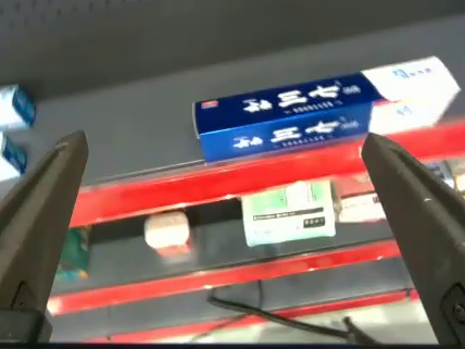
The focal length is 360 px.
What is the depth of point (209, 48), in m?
0.450
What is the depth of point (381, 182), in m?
0.116
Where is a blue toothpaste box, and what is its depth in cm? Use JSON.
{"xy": [392, 98], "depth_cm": 29.7}
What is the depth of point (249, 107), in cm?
31.0
